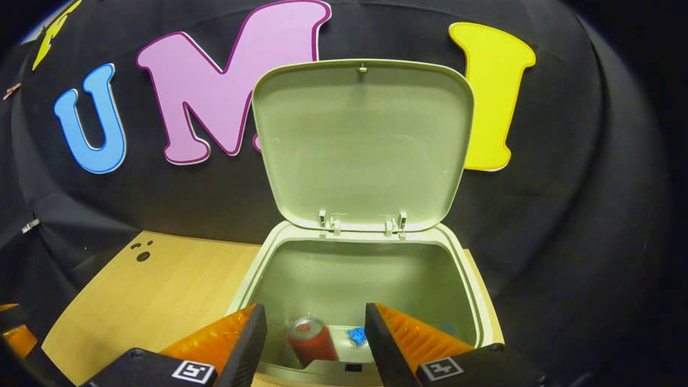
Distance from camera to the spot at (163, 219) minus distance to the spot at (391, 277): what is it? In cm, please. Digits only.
20.8
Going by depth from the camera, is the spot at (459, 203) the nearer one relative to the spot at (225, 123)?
No.
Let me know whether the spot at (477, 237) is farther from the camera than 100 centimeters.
No.
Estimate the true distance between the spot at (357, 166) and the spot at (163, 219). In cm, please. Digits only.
61.5
